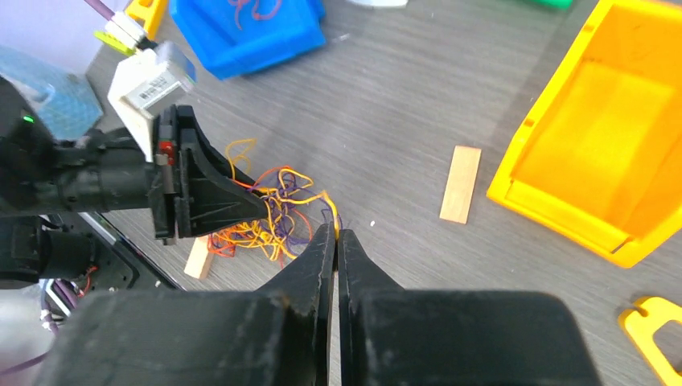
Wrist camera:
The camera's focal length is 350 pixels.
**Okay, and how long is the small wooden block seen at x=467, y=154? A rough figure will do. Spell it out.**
three inches

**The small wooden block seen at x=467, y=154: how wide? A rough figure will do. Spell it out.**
one inch

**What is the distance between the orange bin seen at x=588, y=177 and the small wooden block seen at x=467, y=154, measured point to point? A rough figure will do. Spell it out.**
four inches

